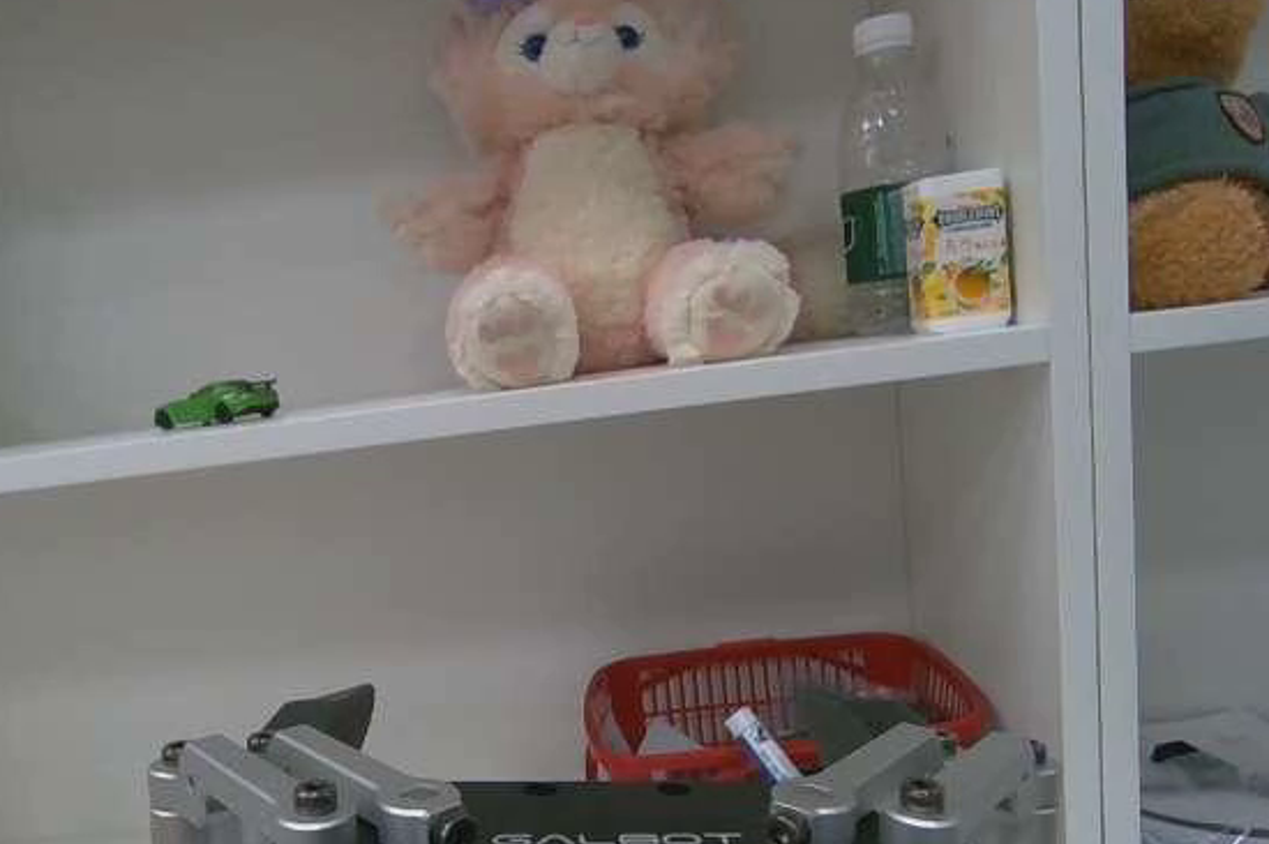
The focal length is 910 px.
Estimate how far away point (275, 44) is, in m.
0.659
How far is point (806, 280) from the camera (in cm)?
62.3
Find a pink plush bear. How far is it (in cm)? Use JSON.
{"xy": [598, 160], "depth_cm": 53.7}
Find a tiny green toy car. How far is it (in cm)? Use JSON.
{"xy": [218, 404], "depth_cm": 52.8}
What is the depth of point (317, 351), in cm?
69.7
